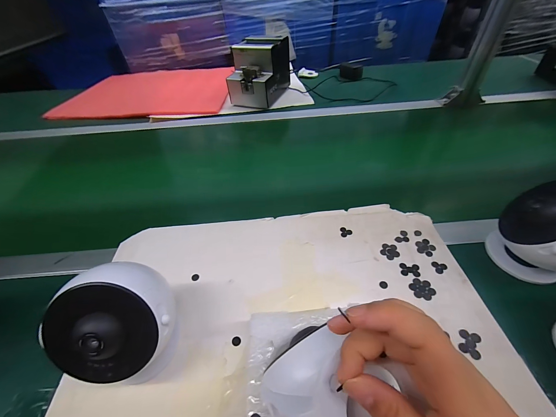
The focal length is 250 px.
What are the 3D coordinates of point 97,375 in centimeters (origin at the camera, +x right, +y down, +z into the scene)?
(-16.2, 15.0, 22.6)

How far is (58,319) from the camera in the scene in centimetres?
21.4

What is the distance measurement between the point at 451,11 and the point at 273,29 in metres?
0.84

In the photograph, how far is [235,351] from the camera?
11.25 inches

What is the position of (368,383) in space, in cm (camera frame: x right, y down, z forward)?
(5.0, 9.6, 13.7)

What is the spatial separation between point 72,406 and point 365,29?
49.96 inches

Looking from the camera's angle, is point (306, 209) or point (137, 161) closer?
point (137, 161)

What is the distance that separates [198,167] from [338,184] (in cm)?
75.0

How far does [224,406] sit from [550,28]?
5.667 ft

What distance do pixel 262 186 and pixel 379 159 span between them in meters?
0.63

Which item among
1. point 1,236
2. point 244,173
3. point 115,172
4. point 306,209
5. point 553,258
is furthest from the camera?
point 306,209

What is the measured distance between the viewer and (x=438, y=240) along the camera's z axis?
1.224 feet

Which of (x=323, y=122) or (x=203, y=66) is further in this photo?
(x=323, y=122)

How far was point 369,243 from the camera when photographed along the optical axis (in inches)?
14.87

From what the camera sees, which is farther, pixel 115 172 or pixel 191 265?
pixel 115 172

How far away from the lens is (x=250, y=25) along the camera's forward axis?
37.27 inches

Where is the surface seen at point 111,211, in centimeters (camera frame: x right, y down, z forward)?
(-55.4, 0.9, 83.5)

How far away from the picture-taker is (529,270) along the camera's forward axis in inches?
12.89

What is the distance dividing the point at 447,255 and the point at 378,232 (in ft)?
0.31

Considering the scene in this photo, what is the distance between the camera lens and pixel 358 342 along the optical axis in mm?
144

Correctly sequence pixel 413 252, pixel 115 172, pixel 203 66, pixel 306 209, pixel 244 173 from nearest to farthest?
pixel 413 252 → pixel 115 172 → pixel 203 66 → pixel 244 173 → pixel 306 209

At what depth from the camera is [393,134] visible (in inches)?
50.33

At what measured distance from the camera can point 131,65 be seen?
3.199 feet
